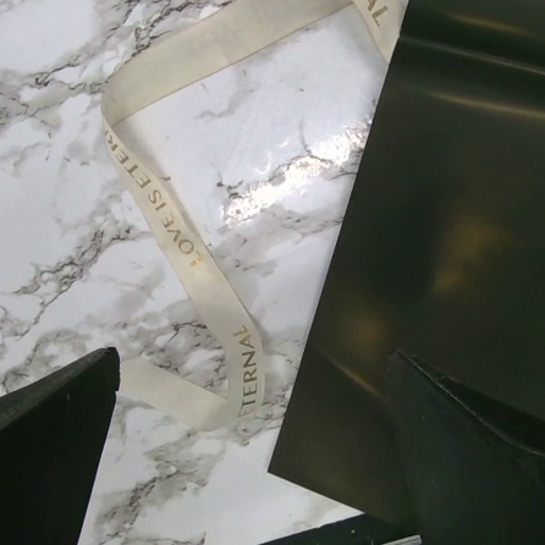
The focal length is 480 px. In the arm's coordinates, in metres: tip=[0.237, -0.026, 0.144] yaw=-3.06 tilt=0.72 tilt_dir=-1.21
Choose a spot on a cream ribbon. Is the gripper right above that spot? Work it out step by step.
Cream ribbon: pixel (247, 25)
Where the gripper would land: (313, 289)
Error right in the picture ≈ -0.035 m
Error up in the picture ≈ 0.140 m
Picture right, in the arm's axes = (cos(yaw), sin(yaw)) = (cos(-3.06), sin(-3.06)) = (-0.997, -0.082)
Picture up, in the arm's axes = (-sin(yaw), cos(yaw)) = (0.082, -0.997)
Move = error right * picture right + error up * picture up = -0.035 * (-0.997, -0.082) + 0.140 * (0.082, -0.997) = (0.046, -0.137) m
New position = tip + move = (0.237, -0.026) + (0.046, -0.137) = (0.283, -0.163) m
Length of the move = sqrt(0.046^2 + (-0.137)^2) = 0.145 m
Lined up (within 0.02 m)? 0.145 >= 0.02, so no
